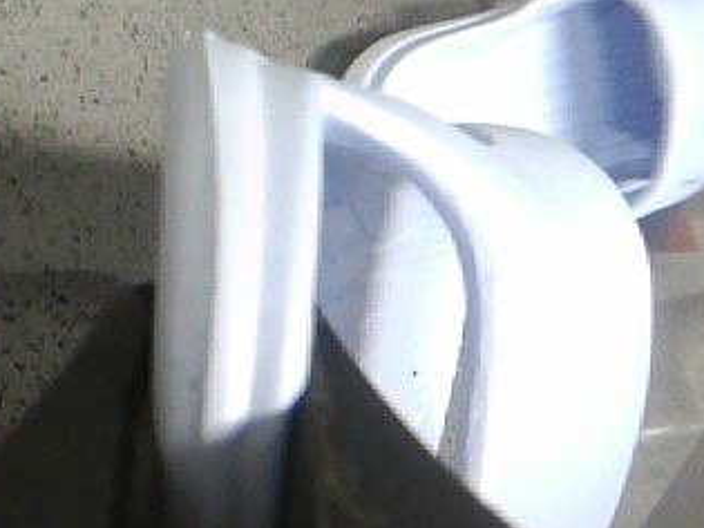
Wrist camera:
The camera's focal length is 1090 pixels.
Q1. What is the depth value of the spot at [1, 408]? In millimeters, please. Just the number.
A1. 239

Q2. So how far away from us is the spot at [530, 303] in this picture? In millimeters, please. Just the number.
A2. 168

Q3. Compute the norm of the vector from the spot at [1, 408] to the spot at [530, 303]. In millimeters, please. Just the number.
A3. 128

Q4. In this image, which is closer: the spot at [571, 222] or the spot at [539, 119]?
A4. spot at [571, 222]

